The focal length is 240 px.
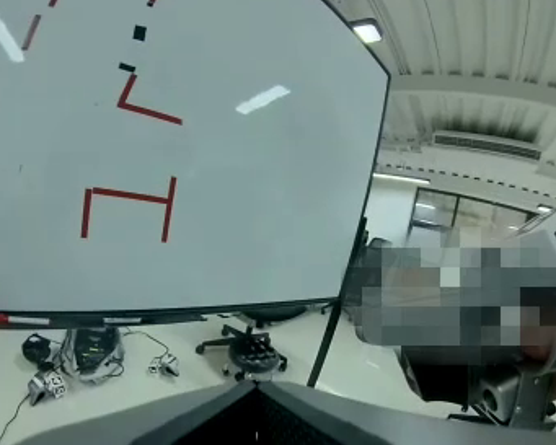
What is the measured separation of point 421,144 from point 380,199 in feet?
6.100

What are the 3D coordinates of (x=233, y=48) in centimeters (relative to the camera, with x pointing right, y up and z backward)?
(-8.3, 36.5, -46.7)

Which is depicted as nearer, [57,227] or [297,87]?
[57,227]

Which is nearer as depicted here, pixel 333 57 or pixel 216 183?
pixel 216 183

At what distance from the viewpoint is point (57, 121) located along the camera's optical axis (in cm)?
28.9

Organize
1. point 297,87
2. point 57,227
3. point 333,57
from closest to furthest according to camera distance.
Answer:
point 57,227
point 297,87
point 333,57

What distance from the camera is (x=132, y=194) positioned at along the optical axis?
38.7 centimetres

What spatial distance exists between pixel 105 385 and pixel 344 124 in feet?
5.582

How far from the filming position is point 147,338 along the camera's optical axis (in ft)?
5.207

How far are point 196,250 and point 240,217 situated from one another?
12.4 centimetres

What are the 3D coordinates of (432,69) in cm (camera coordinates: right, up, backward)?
(157.5, 160.5, -219.4)

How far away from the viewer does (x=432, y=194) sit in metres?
5.160

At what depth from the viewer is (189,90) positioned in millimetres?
426

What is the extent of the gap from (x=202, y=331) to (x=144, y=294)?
5.779ft

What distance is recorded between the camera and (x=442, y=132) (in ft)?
10.611

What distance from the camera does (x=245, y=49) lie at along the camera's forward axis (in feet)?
1.589

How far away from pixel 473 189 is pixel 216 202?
5.673 m

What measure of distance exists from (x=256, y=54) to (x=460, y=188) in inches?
219.47

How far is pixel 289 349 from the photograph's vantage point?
2092mm

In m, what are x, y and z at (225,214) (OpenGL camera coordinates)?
(-0.110, 0.019, -0.519)

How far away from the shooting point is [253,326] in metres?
1.821

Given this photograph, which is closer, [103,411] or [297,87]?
[297,87]

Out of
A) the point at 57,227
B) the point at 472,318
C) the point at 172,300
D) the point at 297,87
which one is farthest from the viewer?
the point at 297,87
